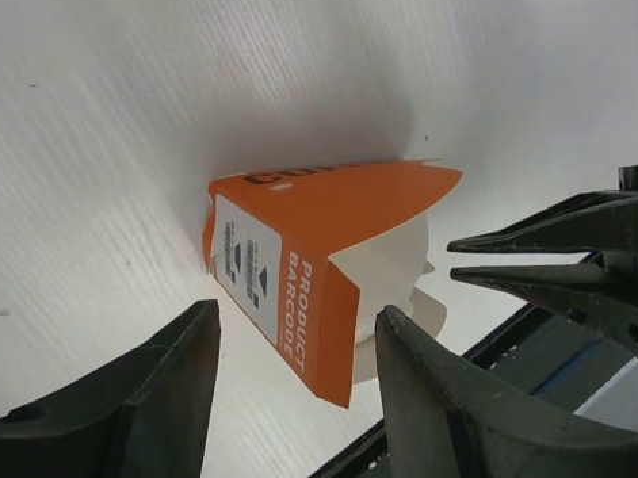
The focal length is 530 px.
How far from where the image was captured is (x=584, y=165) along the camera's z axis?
0.416m

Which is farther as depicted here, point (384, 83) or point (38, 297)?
point (384, 83)

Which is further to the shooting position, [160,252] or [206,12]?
[160,252]

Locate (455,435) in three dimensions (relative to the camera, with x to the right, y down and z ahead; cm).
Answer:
(1.9, 2.8, 7.5)

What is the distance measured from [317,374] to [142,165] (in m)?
0.145

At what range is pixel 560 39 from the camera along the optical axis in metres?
0.367

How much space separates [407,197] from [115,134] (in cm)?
13.9

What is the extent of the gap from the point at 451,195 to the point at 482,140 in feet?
0.138

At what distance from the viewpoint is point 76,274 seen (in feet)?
0.839

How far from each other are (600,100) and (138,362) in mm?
411

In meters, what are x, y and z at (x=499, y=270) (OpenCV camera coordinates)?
(0.093, 0.016, 0.278)

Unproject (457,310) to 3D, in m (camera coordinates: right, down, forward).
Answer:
(0.102, 0.053, 0.395)

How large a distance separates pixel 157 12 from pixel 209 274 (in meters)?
0.133

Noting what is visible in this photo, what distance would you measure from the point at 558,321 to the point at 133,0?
0.402 m

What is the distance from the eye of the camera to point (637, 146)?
44.0cm

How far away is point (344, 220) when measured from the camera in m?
0.197

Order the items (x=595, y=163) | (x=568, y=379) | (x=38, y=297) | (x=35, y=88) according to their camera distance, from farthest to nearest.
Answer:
(x=568, y=379) > (x=595, y=163) > (x=38, y=297) > (x=35, y=88)

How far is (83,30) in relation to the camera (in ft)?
0.752

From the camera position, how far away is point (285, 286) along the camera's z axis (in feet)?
0.622

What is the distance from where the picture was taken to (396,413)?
11.8cm

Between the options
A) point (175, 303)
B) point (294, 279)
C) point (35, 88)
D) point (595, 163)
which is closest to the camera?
point (294, 279)

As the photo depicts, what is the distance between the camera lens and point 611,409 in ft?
1.745

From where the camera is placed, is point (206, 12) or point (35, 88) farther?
point (206, 12)
